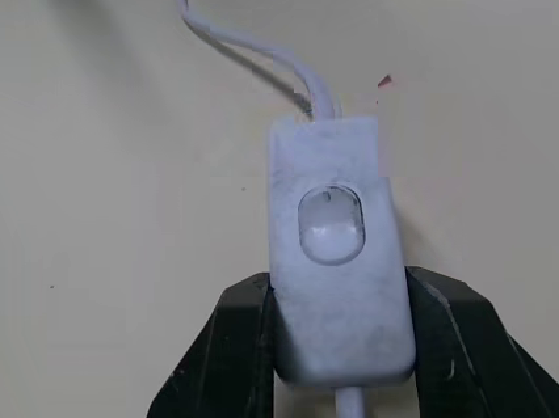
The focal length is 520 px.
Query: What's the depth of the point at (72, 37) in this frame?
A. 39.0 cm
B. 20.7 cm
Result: B
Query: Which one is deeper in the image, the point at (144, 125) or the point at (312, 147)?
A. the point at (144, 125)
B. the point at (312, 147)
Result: A
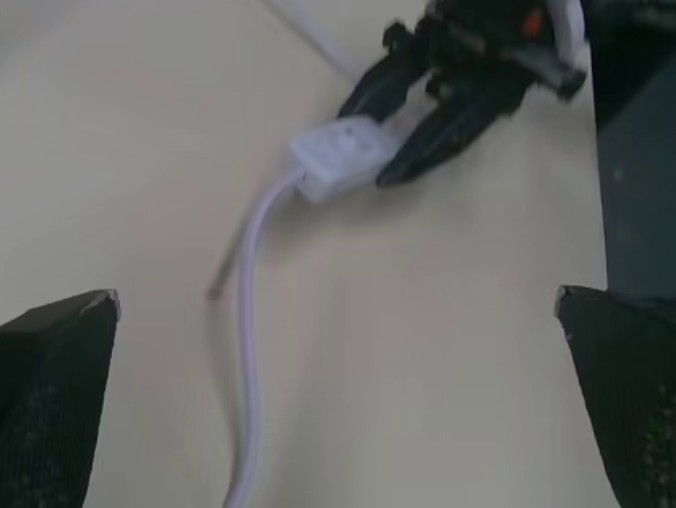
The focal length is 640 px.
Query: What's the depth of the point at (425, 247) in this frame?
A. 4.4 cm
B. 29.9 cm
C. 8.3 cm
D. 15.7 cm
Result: B
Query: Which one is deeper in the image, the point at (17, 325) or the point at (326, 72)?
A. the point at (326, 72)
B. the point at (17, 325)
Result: A
